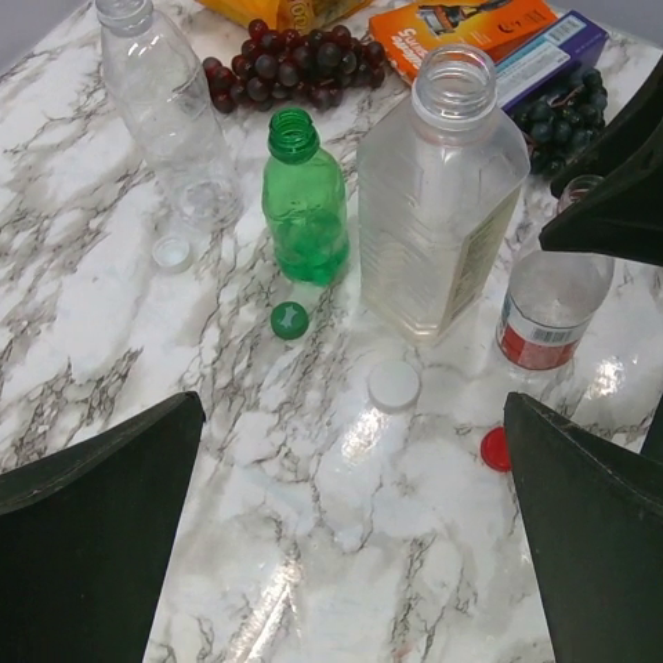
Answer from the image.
Prompt: Between the small green bottle and the small white cap at [392, 383], which one has the shorter length in reality?
Response: the small white cap

Prompt: Is the green cap at [289, 316] wider than 2.9 inches across? (yes/no)
Response: no

Prompt: With the green cap at [289, 316] as reference, answer right or left: where is the small white cap at [392, 383] in the image?
Response: right

Prompt: Which way in the image, up or down, should the robot move the small green bottle to put it at the green cap at [289, 316]?
Response: down

Prompt: In this photo, which way must the small white cap at [392, 383] travel vertically to reach the small green bottle: up or down?
Response: up

